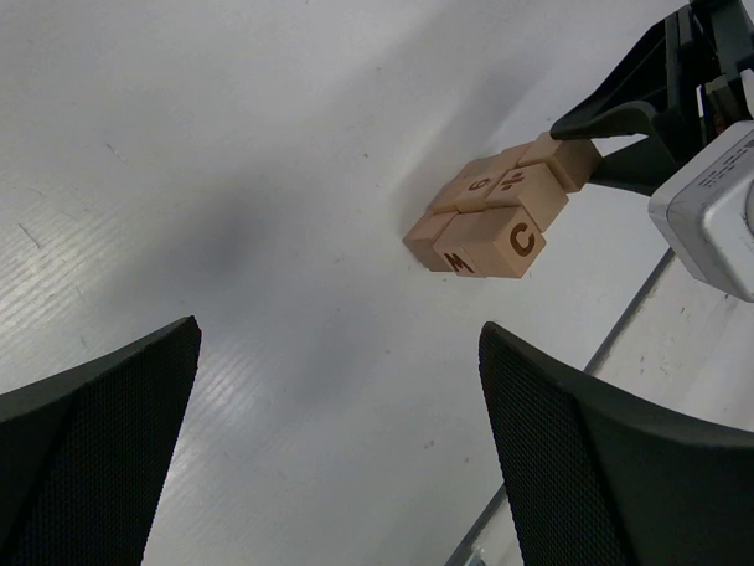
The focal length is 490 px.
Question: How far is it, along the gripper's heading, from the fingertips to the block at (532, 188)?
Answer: About 132 mm.

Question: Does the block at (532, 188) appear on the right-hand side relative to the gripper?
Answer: Yes.

